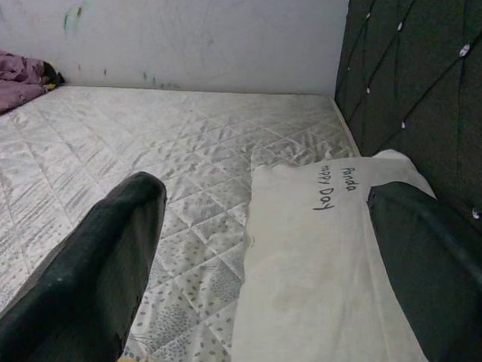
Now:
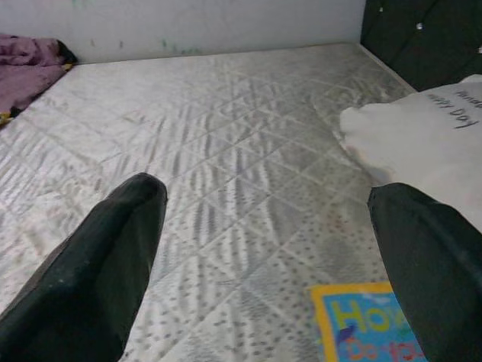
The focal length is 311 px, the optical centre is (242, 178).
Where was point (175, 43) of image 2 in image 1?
[154, 76]
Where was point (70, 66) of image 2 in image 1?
[54, 86]
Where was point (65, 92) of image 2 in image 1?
[34, 110]
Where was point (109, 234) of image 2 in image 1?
on the gripper
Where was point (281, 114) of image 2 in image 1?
[213, 160]
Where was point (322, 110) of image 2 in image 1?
[256, 161]
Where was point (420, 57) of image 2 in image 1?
[365, 121]
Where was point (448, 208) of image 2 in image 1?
on the gripper
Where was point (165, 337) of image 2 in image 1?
out of view
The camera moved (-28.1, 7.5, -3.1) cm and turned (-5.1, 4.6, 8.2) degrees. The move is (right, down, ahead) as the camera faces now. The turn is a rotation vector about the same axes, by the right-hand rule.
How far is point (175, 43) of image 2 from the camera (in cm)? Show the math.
Match in image 1: (154, 76)
Lens distortion: small
Without the rotation = (154, 76) rotated by (5.1, -4.6, -8.2) degrees = (106, 57)
Parallax in x = 106 - 175 = -69 px
Pixels from centre = 106 - 242 = -136 px
Depth = (focal length * move right - pixels from centre * move ahead) / parallax = (311 * (-28.1) - (-136) * (-3.1)) / (-69) = (-8739.1 - 421.6) / (-69) = -9160.7 / (-69) = 132.8 cm
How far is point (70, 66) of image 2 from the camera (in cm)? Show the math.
Match in image 1: (54, 86)
Lens distortion: small
Without the rotation = (54, 86) rotated by (5.1, -4.6, -8.2) degrees = (-2, 81)
Parallax in x = -2 - 70 = -72 px
Pixels from centre = -2 - 242 = -244 px
Depth = (focal length * move right - pixels from centre * move ahead) / parallax = (311 * (-28.1) - (-244) * (-3.1)) / (-72) = (-8739.1 - 756.4) / (-72) = -9495.5 / (-72) = 131.9 cm
